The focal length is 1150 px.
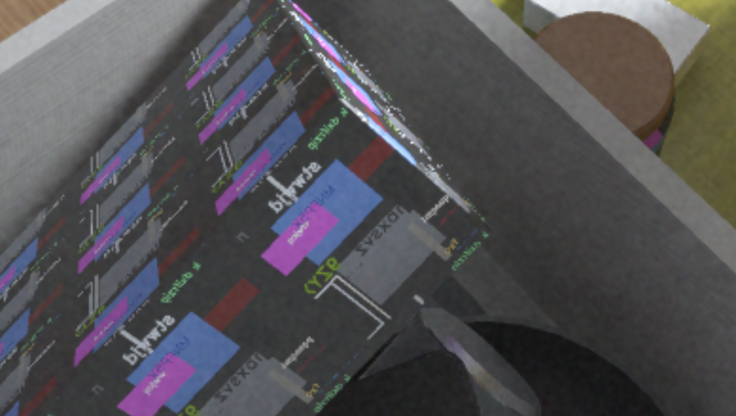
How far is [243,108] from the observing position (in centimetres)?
37.1

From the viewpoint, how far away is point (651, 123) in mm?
524

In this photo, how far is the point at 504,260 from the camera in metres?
0.641

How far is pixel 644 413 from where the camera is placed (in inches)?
20.63

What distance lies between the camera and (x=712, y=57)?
2.309 ft

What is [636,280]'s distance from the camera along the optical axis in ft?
1.638

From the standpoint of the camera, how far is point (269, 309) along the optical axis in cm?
33.4

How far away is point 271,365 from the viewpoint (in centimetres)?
34.1
